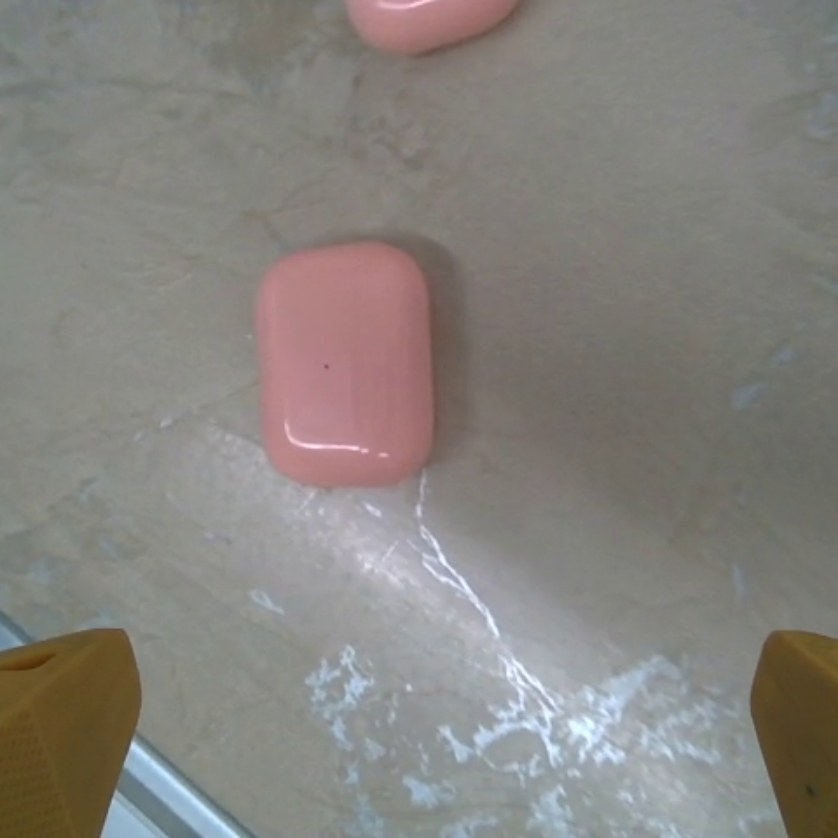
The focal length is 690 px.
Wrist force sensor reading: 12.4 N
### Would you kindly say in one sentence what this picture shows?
A glossy pink case-like object with rounded corners lies on a marbled beige-grey surface, with part of another pink object at the top edge and a yellow-orange gripper finger on each side.

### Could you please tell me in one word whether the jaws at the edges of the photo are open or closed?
Open

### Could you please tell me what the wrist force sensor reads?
The wrist force sensor reads 12.4 N.

### The pink cases seen at column 343, row 362 — left of the gripper or not?
Yes.

### Along the tool's pointing axis, how far past the tip is the pink cases seen at column 343, row 362?
0.083 metres.

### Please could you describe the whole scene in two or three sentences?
The camera looks down at a beige-grey surface with white, marble-like veins and patches. A shiny pink rounded rectangular object lies near the middle, and part of a second pink object shows at the top edge. Yellow-orange gripper fingers appear at the lower left and right, and a silvery strip crosses the bottom-left corner.

